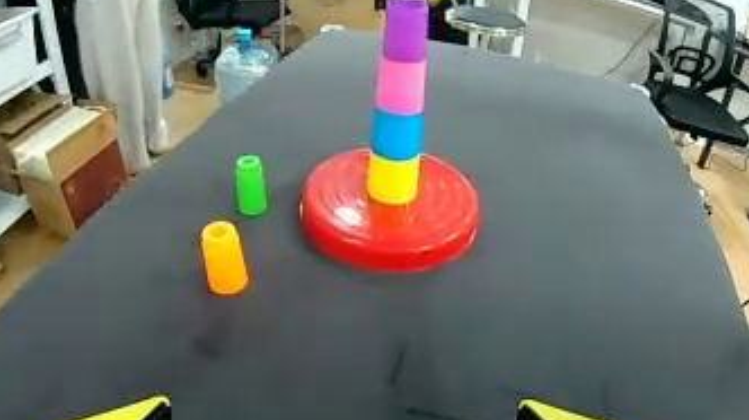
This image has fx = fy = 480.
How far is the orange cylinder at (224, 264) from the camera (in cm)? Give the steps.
True size ≈ 6.1 cm
Endpoints: (216, 221), (231, 294)
Size in pixels = √((231 − 216)² + (294 − 221)²) = 75 px
Distance = focal length × true size ÷ size in pixels = 480 × 6.1 ÷ 75 = 39.0 cm
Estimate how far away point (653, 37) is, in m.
2.203
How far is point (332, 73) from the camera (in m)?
0.794
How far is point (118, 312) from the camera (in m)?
0.357
